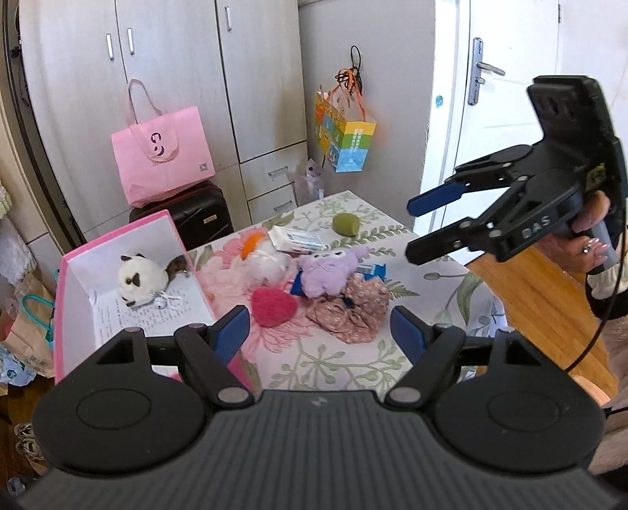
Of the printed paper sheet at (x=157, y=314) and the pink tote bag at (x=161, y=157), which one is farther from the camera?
It would be the pink tote bag.
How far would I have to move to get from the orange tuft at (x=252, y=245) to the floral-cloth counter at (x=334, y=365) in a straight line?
Close to 23.3 cm.
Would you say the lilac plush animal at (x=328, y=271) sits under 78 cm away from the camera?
Yep
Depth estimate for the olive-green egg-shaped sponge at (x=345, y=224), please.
51.4 cm or so.
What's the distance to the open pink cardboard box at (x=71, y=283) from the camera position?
The open pink cardboard box at (x=71, y=283) sits about 33.2 cm away.
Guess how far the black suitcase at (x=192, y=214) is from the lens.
Approximately 88.6 cm.
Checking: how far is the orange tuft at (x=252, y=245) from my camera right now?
Depth: 46.8 cm.
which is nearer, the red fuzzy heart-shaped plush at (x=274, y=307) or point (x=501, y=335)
Closer: point (x=501, y=335)
